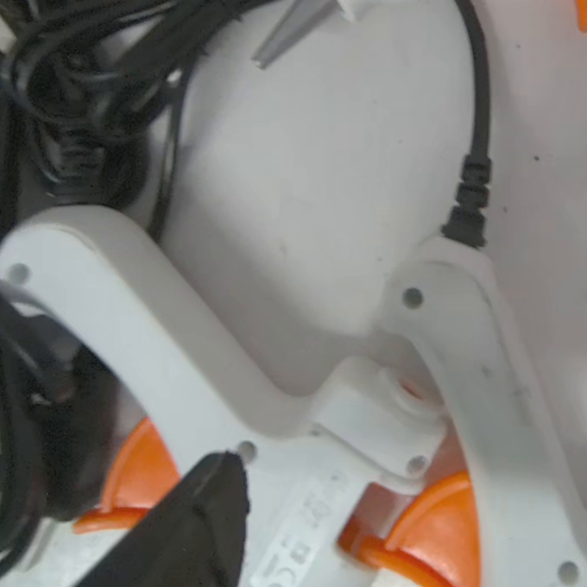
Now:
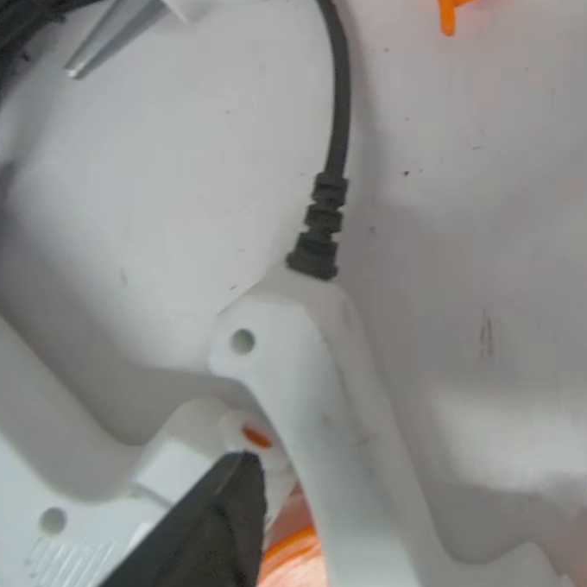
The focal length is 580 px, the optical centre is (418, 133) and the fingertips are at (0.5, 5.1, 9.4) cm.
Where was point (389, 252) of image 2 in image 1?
[522, 229]
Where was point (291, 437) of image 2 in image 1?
[449, 387]
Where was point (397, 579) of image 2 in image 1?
[549, 519]
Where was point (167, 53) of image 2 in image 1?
[327, 48]
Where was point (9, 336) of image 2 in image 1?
[194, 295]
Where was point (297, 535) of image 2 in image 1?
[451, 479]
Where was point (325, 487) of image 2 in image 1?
[481, 433]
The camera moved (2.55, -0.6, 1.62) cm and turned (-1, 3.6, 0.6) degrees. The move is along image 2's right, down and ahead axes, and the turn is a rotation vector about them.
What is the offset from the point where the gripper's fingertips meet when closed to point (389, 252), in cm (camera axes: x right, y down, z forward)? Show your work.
Same point in image 1: (522, 229)
Lens distortion: small
With the camera's turn undone = (522, 229) rotated by (1, -3.6, -0.6) degrees = (485, 217)
Shift in x = 485 − 389 = 96 px
Pixels from centre = 485 − 418 = 67 px
Depth = (focal length × move right − pixels from centre × move ahead) ÷ shift = (580 × 2.55 − 67 × 1.62) ÷ 96 = (1479 − 108.54) ÷ 96 = 1370.46 ÷ 96 = 14.3 cm
Right of the camera ≈ -0.7 cm
Down from the camera ≈ 2.7 cm
From the fingertips = (right, down, depth) − fingertips = (-0.7, 2.7, 14.3) − (0.5, 5.1, 9.4) = (-1.2, -2.4, 4.9) cm
Is that point where the fingertips would close? no
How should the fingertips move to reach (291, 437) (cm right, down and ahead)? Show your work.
Same point in image 1: (449, 387)
Lens distortion: small
With the camera's turn undone = (449, 387) rotated by (1, -3.6, -0.6) degrees = (415, 375)
Shift in x = 415 − 291 = 124 px
Pixels from centre = 415 − 418 = -3 px
Depth = (focal length × move right − pixels from centre × move ahead) ÷ shift = (580 × 2.55 − (-3) × 1.62) ÷ 124 = (1479 − (-4.86)) ÷ 124 = 1483.86 ÷ 124 = 12.0 cm
Right of the camera ≈ -2.6 cm
Down from the camera ≈ 5.8 cm
From the fingertips = (right, down, depth) − fingertips = (-2.6, 5.8, 12.0) − (0.5, 5.1, 9.4) = (-3.1, 0.7, 2.6) cm
Is that point where the fingertips would close? no
